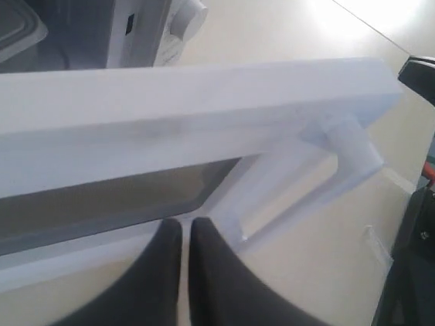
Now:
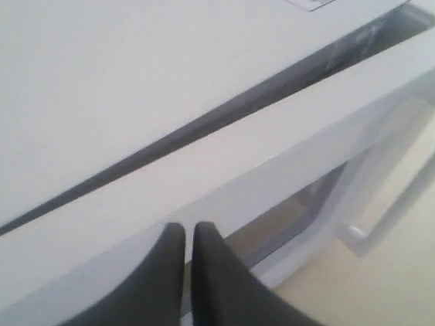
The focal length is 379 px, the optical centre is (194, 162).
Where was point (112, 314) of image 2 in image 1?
on the gripper
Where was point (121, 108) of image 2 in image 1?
out of view
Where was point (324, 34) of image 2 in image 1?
out of view
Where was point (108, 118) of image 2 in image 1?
out of view
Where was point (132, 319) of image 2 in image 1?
on the gripper
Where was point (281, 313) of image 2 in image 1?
on the gripper
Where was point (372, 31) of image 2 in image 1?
out of view
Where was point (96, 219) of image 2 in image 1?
out of view
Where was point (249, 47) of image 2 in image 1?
out of view
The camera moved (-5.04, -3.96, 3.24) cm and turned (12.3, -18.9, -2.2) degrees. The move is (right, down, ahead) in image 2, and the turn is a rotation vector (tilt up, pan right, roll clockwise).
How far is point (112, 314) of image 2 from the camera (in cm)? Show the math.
In image 1: it moves with the camera, so can't triangulate
Depth ~ 6.5 cm
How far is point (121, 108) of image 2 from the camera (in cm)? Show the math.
In image 1: out of view, so can't triangulate
Depth ~ 18.9 cm
